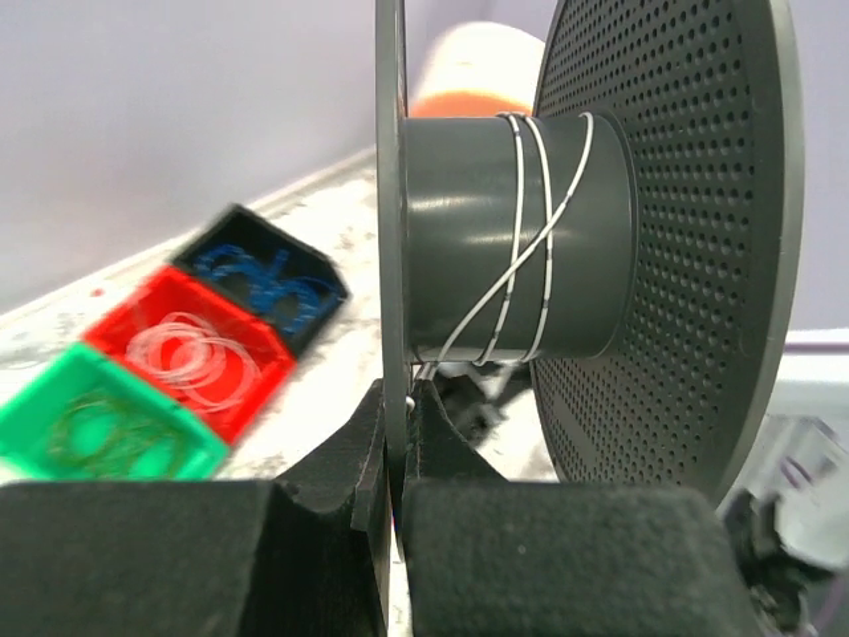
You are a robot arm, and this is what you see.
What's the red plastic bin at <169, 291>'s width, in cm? 11.9 cm
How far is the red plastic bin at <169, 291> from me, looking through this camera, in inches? 23.3 in
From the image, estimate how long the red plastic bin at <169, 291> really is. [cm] 18.2 cm
